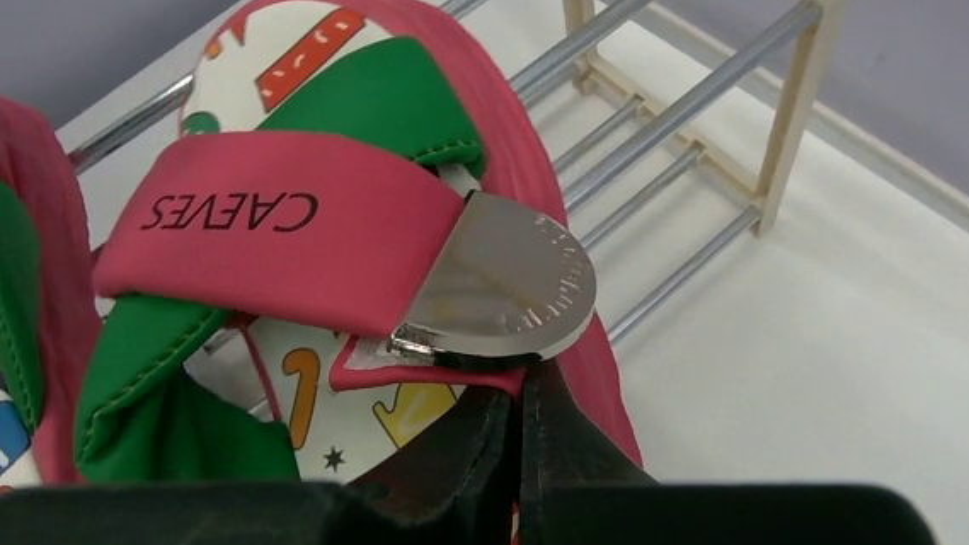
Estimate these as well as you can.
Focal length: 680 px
[request] From this photo, how wide is the silver tag (centimeters)?
[reply] About 3.2cm
[request] If I'm looking through this camera, how far away is the silver tag (centimeters)?
[reply] About 13.1cm
